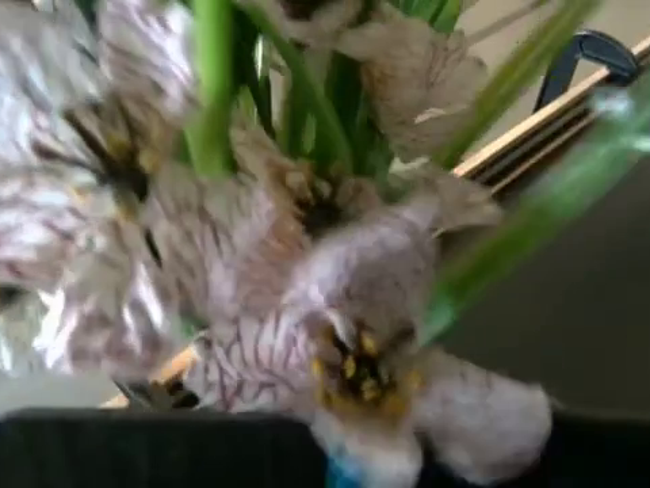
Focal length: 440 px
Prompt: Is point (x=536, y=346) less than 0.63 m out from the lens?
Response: Yes

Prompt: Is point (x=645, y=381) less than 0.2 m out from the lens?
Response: No

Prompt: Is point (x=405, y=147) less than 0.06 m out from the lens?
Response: No

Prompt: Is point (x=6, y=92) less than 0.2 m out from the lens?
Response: Yes

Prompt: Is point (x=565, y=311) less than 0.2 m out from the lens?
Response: No

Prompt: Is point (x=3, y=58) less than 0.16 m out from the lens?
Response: Yes

